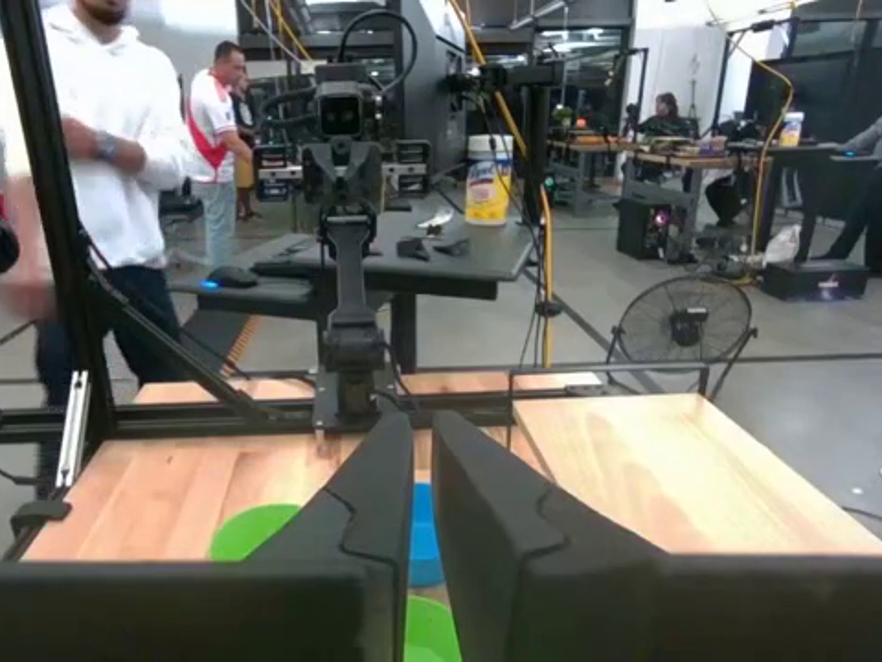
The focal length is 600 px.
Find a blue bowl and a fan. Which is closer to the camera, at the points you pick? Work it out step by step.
Blue bowl: at (427, 576), depth ≈ 55.9 cm
Fan: at (684, 324), depth ≈ 265.1 cm
Depths: 55.9 < 265.1
Answer: blue bowl
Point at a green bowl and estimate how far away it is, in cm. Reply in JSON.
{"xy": [258, 523], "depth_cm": 60.9}
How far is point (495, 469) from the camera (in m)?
0.081
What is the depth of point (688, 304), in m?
2.641
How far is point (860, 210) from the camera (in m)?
4.063
